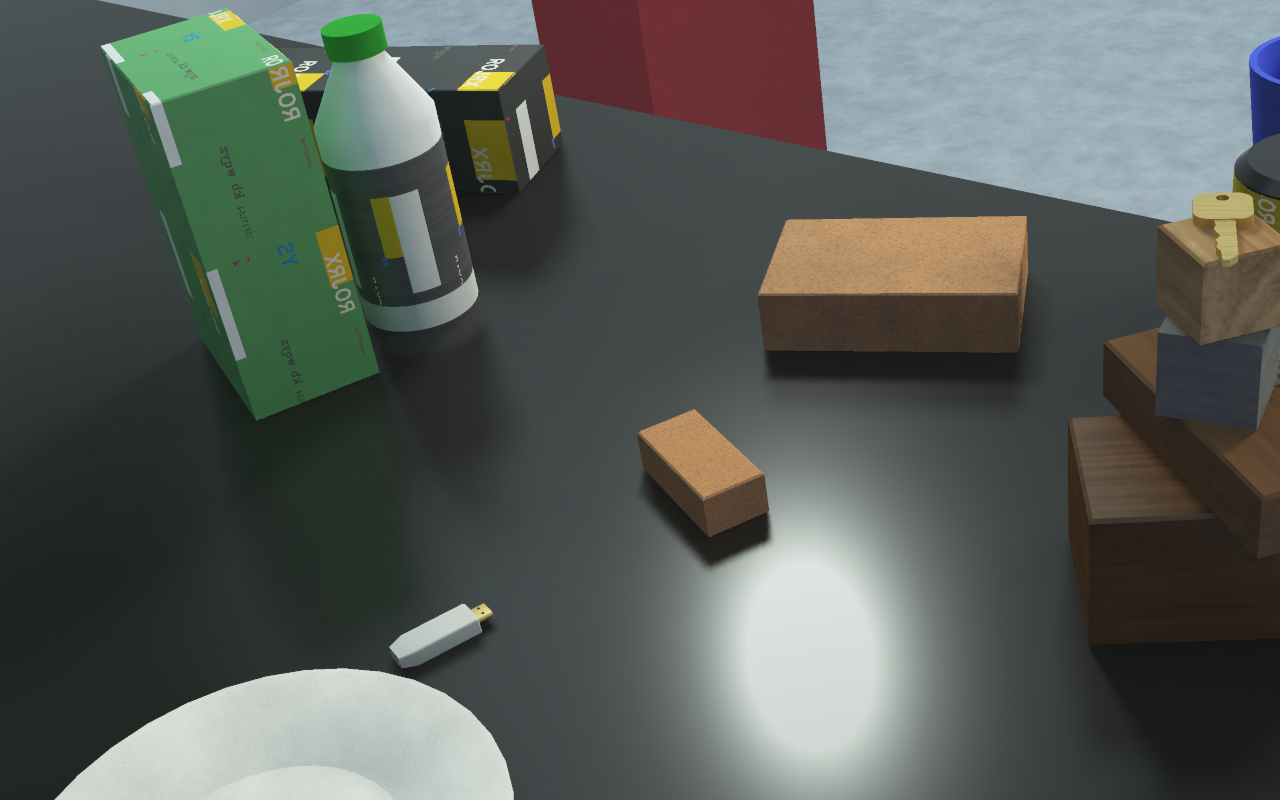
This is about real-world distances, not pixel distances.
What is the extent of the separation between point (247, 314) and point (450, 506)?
0.146 meters

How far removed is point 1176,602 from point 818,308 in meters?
0.243

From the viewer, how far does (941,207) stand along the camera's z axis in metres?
0.847

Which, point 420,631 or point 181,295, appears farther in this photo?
point 181,295

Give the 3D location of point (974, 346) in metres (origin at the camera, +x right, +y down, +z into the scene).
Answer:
(0.153, -0.024, 0.720)

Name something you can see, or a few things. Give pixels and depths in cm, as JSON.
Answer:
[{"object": "box", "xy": [703, 472], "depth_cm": 64.2}]

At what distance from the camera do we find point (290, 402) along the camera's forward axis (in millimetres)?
771

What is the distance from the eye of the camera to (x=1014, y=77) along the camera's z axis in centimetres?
318.2

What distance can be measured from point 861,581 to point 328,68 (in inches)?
21.45

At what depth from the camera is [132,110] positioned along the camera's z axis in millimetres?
737

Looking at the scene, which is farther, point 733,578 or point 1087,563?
point 733,578

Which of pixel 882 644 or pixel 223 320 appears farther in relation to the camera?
pixel 223 320

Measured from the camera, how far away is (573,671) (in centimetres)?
58.3

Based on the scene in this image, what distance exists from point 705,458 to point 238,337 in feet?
0.793

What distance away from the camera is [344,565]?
0.659m

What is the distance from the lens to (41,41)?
1346mm

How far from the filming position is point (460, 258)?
81.8cm

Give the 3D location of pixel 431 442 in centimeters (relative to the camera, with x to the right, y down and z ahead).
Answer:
(-9.6, 2.0, 72.8)
